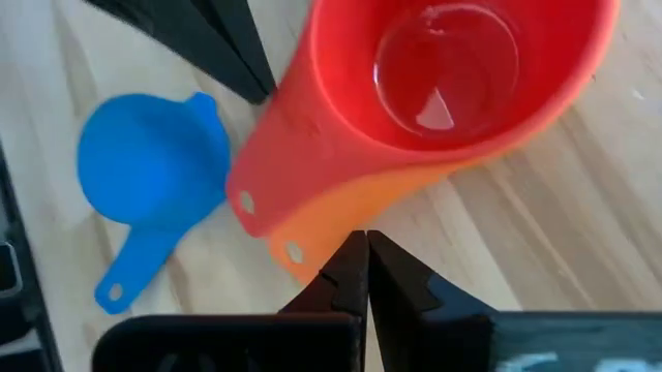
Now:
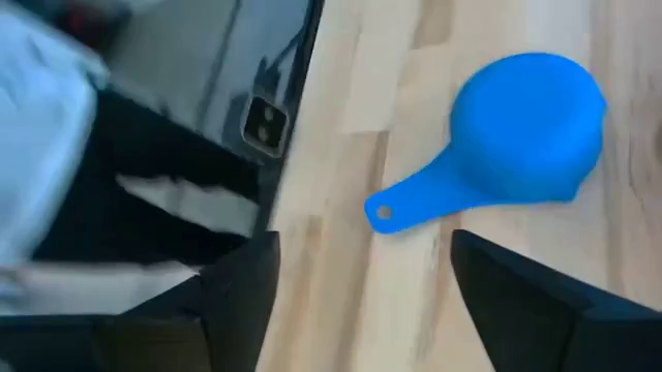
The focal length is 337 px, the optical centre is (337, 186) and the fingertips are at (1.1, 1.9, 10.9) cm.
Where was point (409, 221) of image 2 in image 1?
[139, 287]
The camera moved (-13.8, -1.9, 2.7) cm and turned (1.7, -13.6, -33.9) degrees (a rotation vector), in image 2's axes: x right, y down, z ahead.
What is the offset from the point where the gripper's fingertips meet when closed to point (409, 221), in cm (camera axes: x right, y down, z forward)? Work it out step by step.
In image 1: (139, 287)
Lens distortion: small
With the camera's turn undone = (139, 287) rotated by (-1.7, 13.6, 33.9) degrees = (209, 193)
Parallax in x = 209 − 409 = -200 px
Pixels from centre = 209 − 337 = -128 px
Depth = (focal length × move right − pixels from centre × move ahead) ÷ parallax = (337 × (-13.8) − (-128) × 2.7) ÷ (-200) = (-4650.6 − (-345.6)) ÷ (-200) = -4305 ÷ (-200) = 21.5 cm
Right of the camera = (x − centre x) × depth ÷ focal length = (409 − 337) × 21.5 ÷ 337 = 4.6 cm
Down from the camera = (y − centre y) × depth ÷ focal length = (221 − 186) × 21.5 ÷ 337 = 2.2 cm
From the fingertips = (right, down, depth) − fingertips = (4.6, 2.2, 21.5) − (1.1, 1.9, 10.9) = (3.5, 0.3, 10.6) cm
Would closing now pinch that exact spot? no
